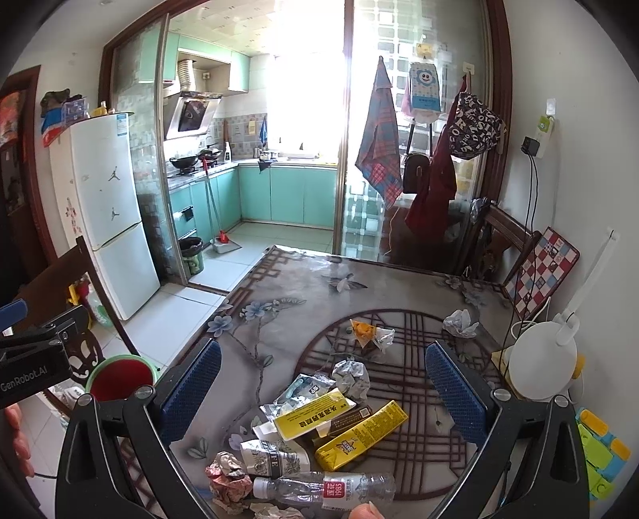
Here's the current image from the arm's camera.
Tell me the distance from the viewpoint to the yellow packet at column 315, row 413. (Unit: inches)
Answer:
About 12.0 in.
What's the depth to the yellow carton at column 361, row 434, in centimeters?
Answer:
About 26.9 cm.
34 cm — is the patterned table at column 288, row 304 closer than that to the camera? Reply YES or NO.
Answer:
NO.
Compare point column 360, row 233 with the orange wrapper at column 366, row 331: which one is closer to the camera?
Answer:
The orange wrapper at column 366, row 331.
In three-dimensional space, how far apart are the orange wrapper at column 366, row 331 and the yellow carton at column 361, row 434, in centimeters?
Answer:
About 22.8 cm.
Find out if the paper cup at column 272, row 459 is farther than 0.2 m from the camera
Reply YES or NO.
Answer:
YES.
